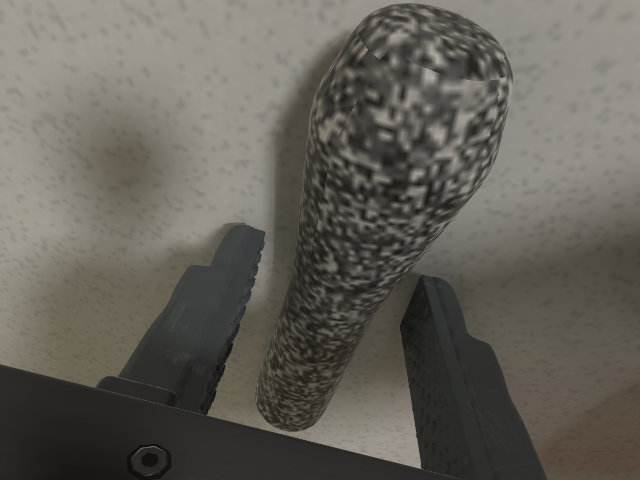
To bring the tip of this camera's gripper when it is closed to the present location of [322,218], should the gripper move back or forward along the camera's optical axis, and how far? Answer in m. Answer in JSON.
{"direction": "back", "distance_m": 0.046}

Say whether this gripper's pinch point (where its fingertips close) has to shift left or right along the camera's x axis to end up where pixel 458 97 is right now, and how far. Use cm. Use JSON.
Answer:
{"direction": "right", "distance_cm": 1.8}

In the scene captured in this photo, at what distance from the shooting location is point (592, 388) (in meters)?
0.183

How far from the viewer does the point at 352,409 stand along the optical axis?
0.707 ft

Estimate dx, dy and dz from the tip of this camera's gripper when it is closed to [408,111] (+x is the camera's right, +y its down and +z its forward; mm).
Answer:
(10, -34, -69)

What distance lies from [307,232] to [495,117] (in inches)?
1.87

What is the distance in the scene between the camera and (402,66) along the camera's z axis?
82 millimetres

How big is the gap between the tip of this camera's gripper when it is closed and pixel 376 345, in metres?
0.045

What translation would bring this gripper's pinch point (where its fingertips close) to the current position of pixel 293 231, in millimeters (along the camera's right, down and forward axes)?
(-13, -15, 1)

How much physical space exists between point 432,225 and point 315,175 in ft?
0.085

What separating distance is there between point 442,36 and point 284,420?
0.446 feet

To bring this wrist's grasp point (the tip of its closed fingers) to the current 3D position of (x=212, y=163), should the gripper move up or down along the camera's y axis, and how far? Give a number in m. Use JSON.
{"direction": "up", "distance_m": 0.034}

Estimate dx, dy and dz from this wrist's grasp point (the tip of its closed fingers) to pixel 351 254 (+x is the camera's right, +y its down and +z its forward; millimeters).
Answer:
(2, -9, -44)

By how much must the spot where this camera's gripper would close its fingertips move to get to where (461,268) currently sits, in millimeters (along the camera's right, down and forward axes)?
(39, -3, 1)

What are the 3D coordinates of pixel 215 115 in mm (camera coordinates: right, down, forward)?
(-27, -32, 130)

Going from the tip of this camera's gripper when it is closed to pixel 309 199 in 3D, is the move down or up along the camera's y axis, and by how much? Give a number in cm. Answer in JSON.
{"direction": "up", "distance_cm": 2.1}

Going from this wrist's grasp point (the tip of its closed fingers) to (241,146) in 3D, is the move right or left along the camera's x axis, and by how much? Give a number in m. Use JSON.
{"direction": "left", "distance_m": 0.026}

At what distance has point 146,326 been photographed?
19.6cm

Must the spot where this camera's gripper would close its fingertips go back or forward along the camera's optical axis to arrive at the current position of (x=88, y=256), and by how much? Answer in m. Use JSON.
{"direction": "forward", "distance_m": 0.022}

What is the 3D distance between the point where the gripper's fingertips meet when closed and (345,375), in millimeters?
64
